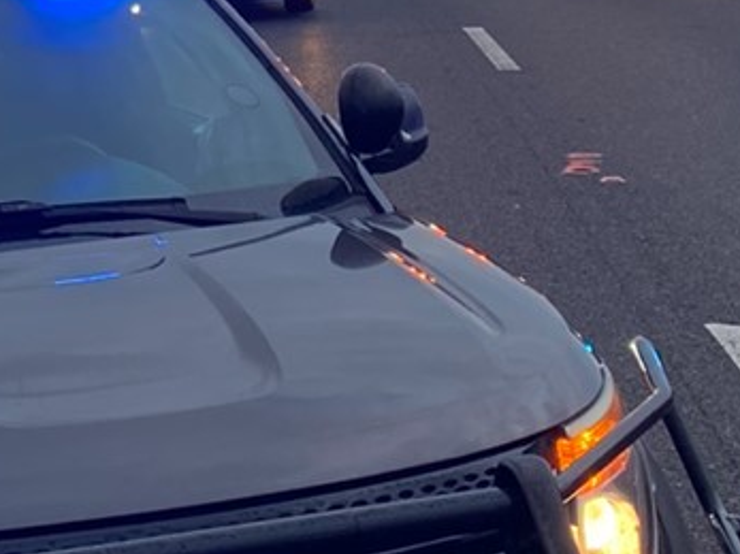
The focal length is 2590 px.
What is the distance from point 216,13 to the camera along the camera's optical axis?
207 inches

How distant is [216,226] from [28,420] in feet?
3.95

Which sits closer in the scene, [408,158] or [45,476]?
[45,476]

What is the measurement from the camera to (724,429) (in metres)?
7.66

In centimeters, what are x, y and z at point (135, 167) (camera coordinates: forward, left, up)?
(476, 43, 20)

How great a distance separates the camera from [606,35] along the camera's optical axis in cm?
2024

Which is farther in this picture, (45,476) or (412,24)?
(412,24)

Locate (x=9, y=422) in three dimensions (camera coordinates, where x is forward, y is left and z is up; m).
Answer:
(3.35, 0.47, -0.19)

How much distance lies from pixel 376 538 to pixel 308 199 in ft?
5.25

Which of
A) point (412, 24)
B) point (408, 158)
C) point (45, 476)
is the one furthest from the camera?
point (412, 24)

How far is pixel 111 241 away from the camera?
4.36 m

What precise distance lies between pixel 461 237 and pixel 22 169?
640 cm

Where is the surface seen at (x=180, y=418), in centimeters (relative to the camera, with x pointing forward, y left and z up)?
(337, 25, -18)

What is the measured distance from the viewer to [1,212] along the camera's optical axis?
14.7ft

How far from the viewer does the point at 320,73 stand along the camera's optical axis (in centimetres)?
1779

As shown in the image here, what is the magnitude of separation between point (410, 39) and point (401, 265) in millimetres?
15829

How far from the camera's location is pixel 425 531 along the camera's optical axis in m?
3.23

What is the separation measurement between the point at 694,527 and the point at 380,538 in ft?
10.9

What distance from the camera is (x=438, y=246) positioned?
14.8 feet

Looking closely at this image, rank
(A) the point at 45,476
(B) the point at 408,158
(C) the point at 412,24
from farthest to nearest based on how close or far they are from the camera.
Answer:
(C) the point at 412,24
(B) the point at 408,158
(A) the point at 45,476

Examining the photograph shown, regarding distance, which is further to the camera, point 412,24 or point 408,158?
point 412,24

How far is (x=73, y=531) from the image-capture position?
3.15 metres

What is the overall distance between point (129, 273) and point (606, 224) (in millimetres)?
7497
